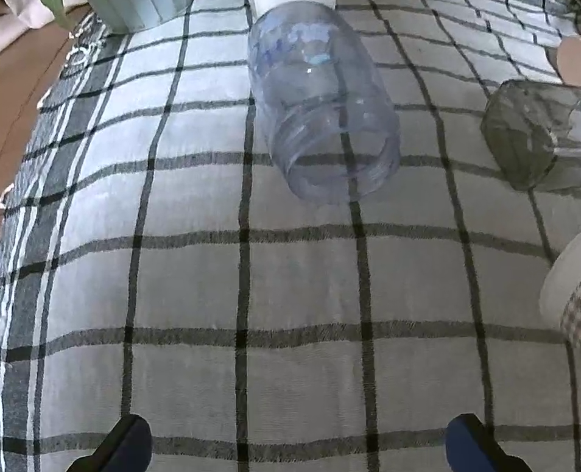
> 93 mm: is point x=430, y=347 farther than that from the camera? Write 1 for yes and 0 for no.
1
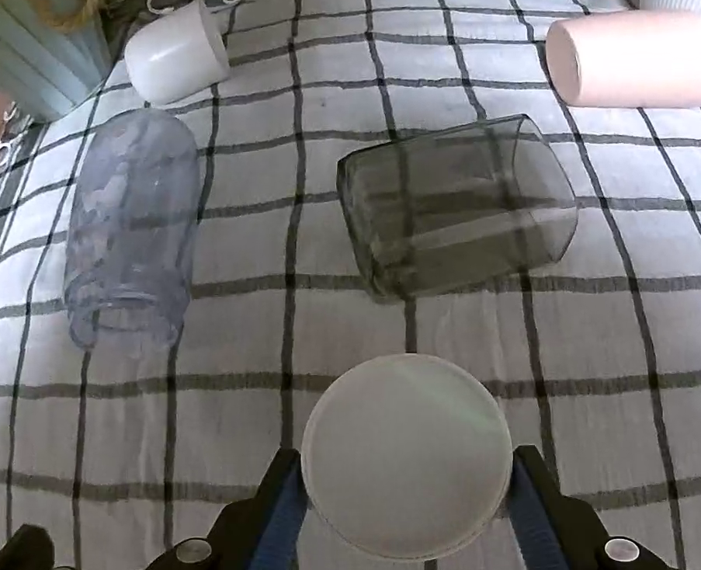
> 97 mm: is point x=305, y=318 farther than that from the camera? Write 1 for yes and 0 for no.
1
